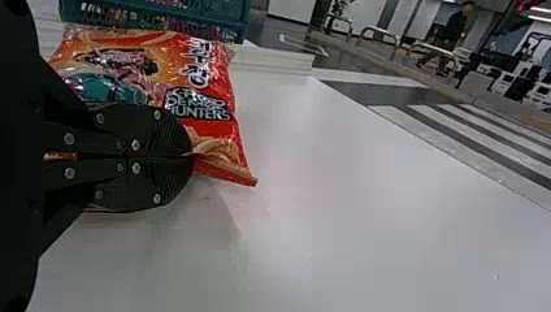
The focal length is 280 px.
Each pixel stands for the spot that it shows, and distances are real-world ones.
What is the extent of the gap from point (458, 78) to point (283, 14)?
632.7 cm

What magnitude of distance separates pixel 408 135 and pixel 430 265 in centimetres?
28.9

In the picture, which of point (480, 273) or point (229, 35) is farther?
point (229, 35)

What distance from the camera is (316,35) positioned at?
818.0 cm

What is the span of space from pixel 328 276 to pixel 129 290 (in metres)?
0.117

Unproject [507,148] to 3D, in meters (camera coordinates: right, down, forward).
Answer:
(2.755, -0.073, 3.386)

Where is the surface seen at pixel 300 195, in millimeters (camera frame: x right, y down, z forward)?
(18, 36, 249)

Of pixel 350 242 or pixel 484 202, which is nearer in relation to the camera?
pixel 350 242

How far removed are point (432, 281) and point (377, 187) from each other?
0.360 ft

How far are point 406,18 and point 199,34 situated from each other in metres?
14.250

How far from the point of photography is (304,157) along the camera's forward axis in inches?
12.14

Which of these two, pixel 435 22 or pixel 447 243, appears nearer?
pixel 447 243

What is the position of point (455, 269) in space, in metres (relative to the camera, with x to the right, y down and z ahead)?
(0.137, 0.090, 0.218)

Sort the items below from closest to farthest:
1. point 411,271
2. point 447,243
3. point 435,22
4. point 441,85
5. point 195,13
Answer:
point 411,271 < point 447,243 < point 195,13 < point 441,85 < point 435,22

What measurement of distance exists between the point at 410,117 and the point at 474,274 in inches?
140.95

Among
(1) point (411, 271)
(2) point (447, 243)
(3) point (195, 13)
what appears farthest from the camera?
(3) point (195, 13)

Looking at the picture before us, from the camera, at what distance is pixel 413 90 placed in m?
5.072

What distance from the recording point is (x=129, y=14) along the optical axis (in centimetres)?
44.3

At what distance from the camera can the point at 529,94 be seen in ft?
22.394

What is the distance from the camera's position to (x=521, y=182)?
253.1 cm

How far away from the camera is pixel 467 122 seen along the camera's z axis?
4.012 meters

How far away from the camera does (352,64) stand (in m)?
5.743

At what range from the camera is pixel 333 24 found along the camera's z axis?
8.795 metres
